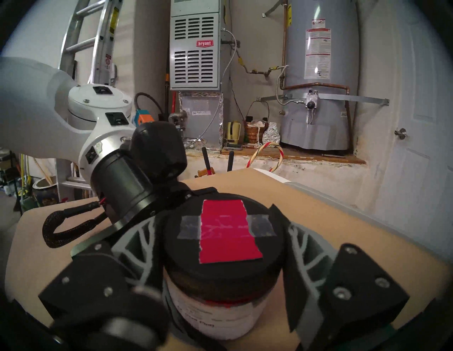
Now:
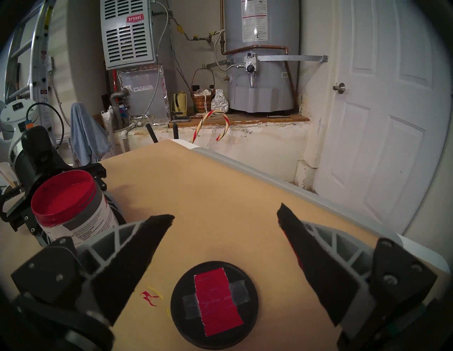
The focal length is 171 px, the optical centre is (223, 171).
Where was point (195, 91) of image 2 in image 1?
[249, 121]
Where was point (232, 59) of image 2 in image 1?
[290, 95]
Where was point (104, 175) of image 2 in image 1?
hidden
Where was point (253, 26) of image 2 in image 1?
[315, 64]
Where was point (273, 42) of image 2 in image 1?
[335, 81]
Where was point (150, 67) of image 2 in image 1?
[212, 94]
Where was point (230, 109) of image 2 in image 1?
[282, 143]
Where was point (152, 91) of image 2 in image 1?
[210, 117]
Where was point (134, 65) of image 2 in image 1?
[198, 89]
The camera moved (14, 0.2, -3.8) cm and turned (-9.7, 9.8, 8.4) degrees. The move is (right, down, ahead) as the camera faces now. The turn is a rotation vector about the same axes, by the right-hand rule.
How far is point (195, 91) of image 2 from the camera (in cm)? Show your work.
Match in image 1: (249, 121)
Lens distortion: small
Without the rotation = (249, 121) rotated by (9.7, -9.8, -8.4) degrees = (210, 87)
Parallax in x = 210 - 195 = 15 px
Pixels from centre = 210 - 223 = -13 px
Depth = (focal length * move right - pixels from centre * move ahead) / parallax = (171 * 14 - (-13) * (-3.8)) / 15 = (2394 - 49.4) / 15 = 2344.6 / 15 = 156.3 cm
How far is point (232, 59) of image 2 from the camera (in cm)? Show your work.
Match in image 1: (290, 95)
Lens distortion: too large to triangulate
Depth: about 132.4 cm
